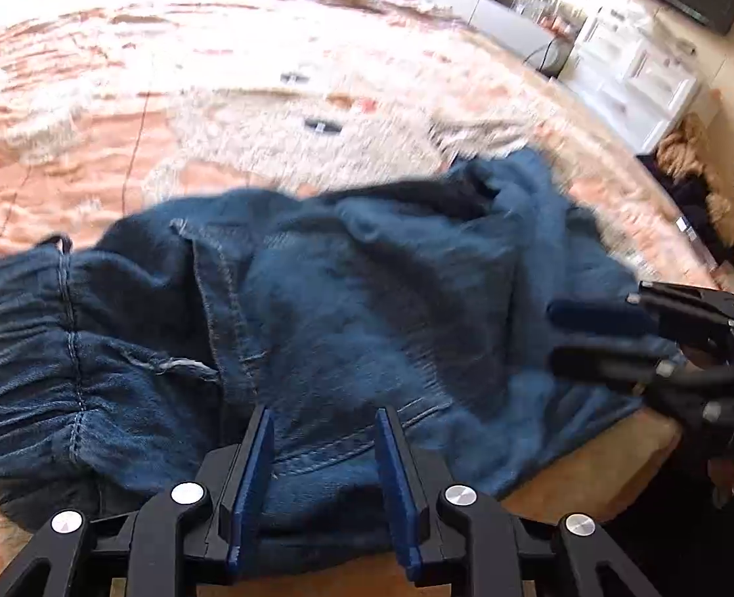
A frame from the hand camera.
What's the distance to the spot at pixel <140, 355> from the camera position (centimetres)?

Roughly 11.0 cm from the viewpoint.

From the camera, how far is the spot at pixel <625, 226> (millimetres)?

About 412 mm from the camera.

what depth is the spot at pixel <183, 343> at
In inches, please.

Depth: 4.8 in.

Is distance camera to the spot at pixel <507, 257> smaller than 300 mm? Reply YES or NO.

YES.

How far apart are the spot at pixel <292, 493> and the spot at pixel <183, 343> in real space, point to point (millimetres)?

60 mm

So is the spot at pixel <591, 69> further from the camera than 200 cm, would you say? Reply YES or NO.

NO.

